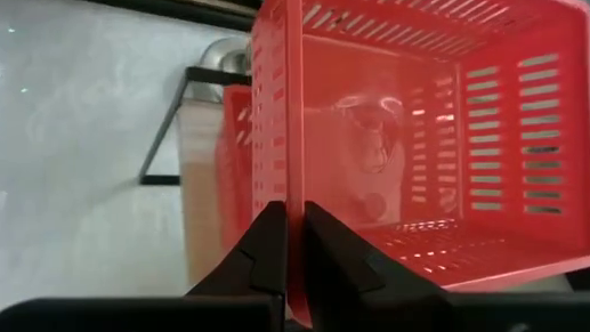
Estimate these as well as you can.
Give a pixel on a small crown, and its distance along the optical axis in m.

This photo doesn't show any small crown.

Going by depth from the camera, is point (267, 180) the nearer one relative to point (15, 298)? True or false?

true

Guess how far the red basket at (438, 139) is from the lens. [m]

0.228m

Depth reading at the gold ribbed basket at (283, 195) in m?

I can't see the gold ribbed basket here.

